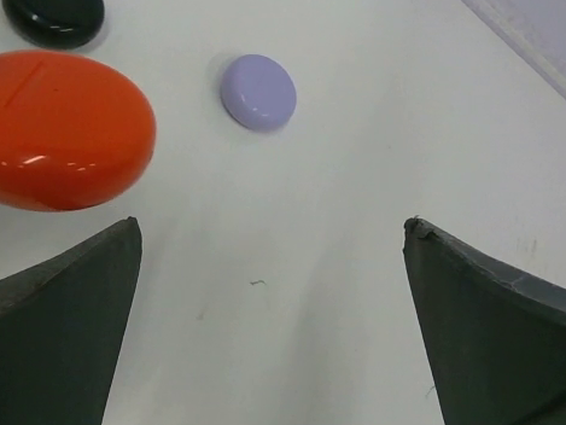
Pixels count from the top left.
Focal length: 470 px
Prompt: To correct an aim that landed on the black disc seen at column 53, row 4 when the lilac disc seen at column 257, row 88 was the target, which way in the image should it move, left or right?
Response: Right.

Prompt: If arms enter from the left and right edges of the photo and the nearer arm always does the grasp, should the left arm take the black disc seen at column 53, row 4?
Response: Yes.

